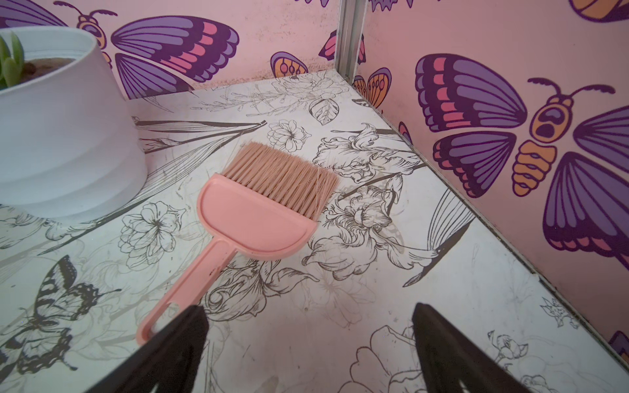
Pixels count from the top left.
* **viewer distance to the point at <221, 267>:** 17.9 centimeters
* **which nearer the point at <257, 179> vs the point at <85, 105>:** The point at <85, 105>
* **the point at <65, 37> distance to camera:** 18.0 centimeters
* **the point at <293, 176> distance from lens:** 23.8 centimeters
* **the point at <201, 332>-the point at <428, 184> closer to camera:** The point at <201, 332>
